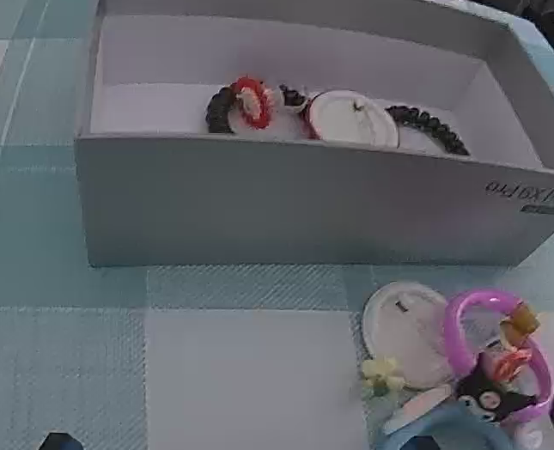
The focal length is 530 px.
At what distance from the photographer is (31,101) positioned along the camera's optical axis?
210 mm

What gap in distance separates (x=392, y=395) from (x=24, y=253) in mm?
137

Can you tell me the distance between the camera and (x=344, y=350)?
0.178m

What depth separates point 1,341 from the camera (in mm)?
149

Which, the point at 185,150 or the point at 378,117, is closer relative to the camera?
the point at 185,150

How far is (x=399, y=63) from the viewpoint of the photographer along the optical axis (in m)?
0.240

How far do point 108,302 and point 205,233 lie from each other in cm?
4.0

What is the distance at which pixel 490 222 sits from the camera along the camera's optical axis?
18.5cm

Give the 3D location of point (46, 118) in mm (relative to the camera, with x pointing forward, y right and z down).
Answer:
(206, -95, -48)

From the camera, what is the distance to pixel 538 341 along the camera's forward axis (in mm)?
201

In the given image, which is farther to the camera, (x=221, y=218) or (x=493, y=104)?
(x=493, y=104)

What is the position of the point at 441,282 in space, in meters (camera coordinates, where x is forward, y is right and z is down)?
(0.205, 0.066, 0.022)

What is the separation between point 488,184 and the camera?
164mm

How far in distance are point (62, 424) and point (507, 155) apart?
0.699 ft

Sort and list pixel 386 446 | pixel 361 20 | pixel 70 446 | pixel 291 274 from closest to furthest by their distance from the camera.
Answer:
1. pixel 70 446
2. pixel 386 446
3. pixel 291 274
4. pixel 361 20

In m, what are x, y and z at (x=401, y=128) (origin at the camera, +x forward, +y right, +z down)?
(0.248, 0.060, -0.048)

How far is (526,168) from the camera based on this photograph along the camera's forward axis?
0.526ft

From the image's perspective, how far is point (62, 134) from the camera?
203mm

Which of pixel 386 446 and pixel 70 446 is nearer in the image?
pixel 70 446

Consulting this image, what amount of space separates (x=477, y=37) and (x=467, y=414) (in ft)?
0.559

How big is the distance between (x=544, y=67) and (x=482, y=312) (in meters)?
0.235

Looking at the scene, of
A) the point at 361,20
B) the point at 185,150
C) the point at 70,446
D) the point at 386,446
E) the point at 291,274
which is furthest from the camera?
the point at 361,20
